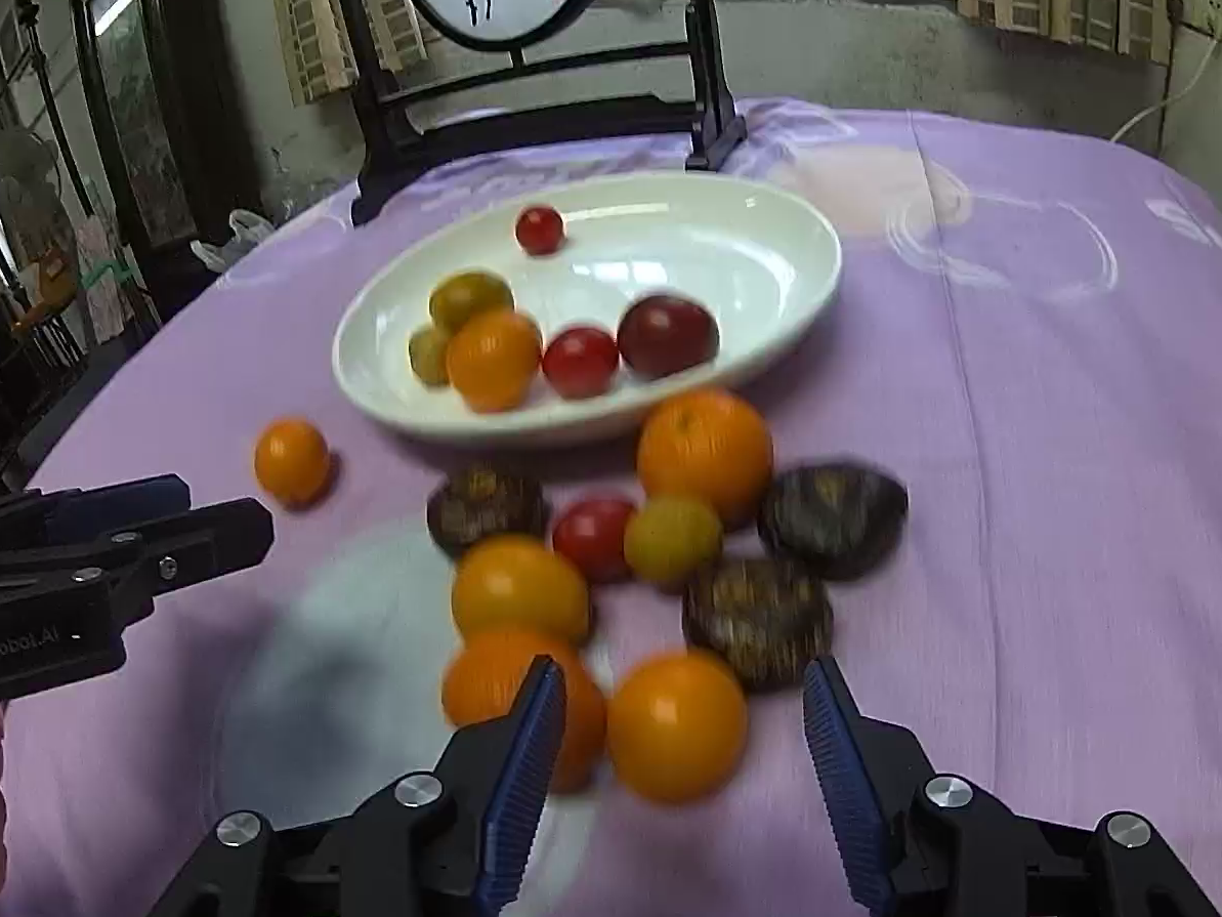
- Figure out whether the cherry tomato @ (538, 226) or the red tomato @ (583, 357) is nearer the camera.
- The red tomato, I think.
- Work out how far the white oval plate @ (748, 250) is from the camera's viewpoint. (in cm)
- That's 32.5 cm.
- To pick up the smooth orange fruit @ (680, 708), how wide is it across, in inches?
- Probably around 1.3 in.
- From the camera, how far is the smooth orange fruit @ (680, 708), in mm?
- Roughly 140 mm.
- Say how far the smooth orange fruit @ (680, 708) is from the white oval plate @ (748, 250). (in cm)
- Close to 26.6 cm.
